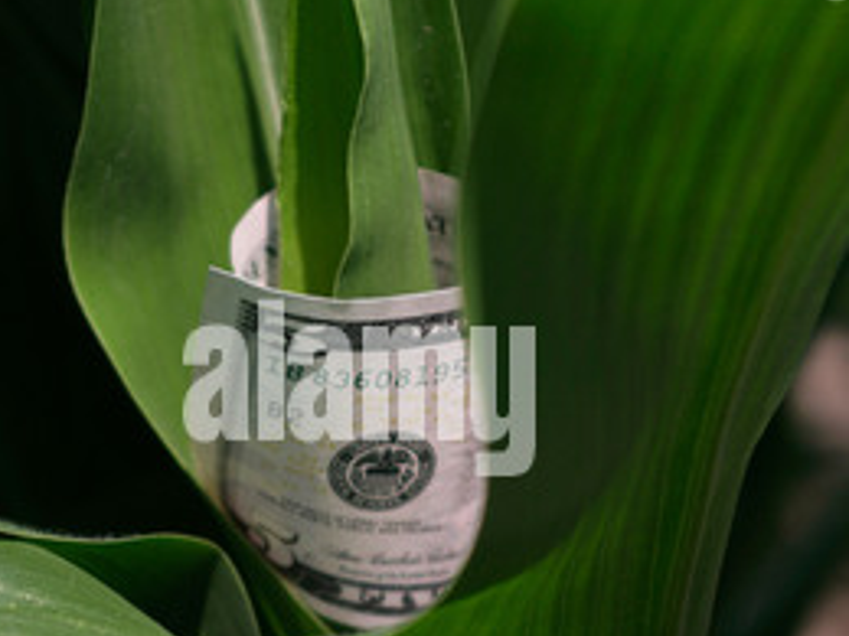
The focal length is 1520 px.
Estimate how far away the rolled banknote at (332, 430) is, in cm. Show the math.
Edge pixels: (272, 192), (309, 608)
Physical size ~ 10.6 cm
Size in pixels = sqrt((309 - 272)**2 + (608 - 192)**2) = 418 px
Distance from the camera = focal length * physical size / size in pixels = 1520 * 10.6 / 418 = 38.5 cm
